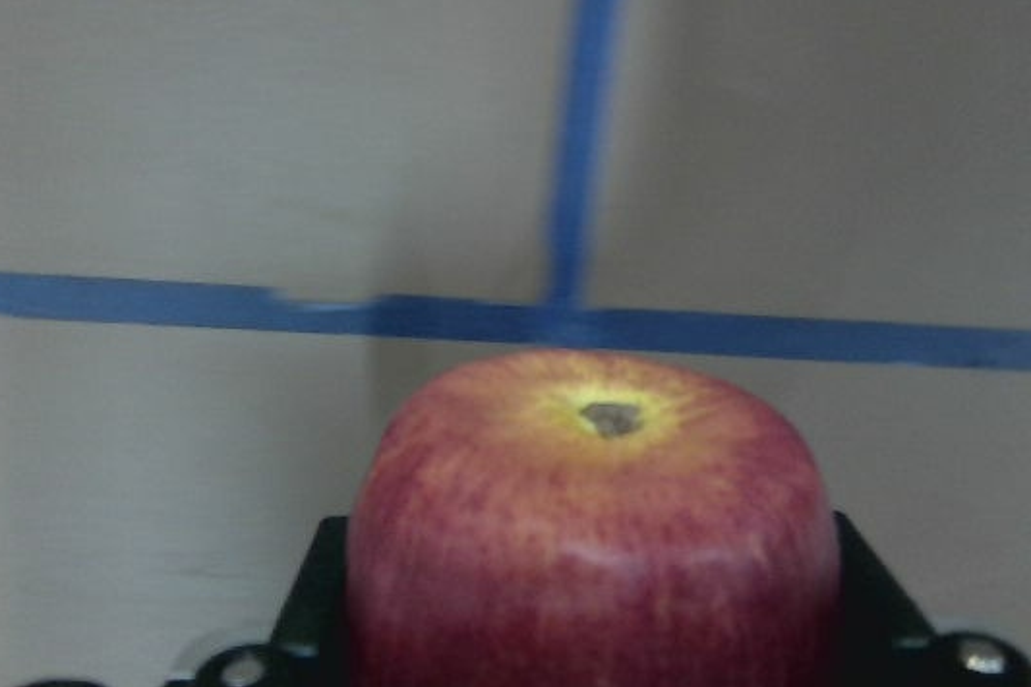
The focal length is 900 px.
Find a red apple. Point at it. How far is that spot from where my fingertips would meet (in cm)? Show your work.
Where the fingertips would meet: at (579, 549), depth ≈ 16.0 cm
Red apple: at (575, 519), depth ≈ 12.0 cm
Ahead = object depth - fingertip depth = 12.0 - 16.0 = -4.0 cm
Right of the fingertips ≈ -0.4 cm
Down from the fingertips ≈ -1.8 cm
Distance = sqrt(ahead^2 + right^2 + down^2) = sqrt((-4.0)^2 + (-0.4)^2 + (-1.8)^2) = 4.4 cm
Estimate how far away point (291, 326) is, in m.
0.201
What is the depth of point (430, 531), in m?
0.125
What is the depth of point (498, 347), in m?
0.205
